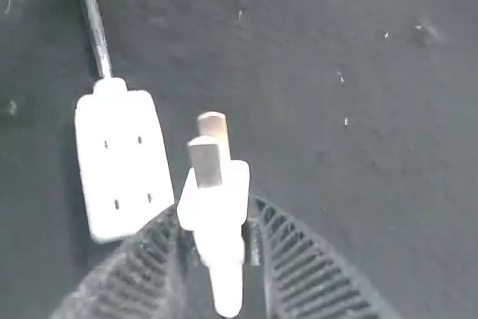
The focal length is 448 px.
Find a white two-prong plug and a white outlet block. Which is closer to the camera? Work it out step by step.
White two-prong plug: at (215, 190), depth ≈ 11.2 cm
White outlet block: at (119, 178), depth ≈ 16.2 cm
Comparison: 11.2 < 16.2
Answer: white two-prong plug
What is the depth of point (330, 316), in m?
0.09
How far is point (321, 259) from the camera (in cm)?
10.0
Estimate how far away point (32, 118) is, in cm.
17.1
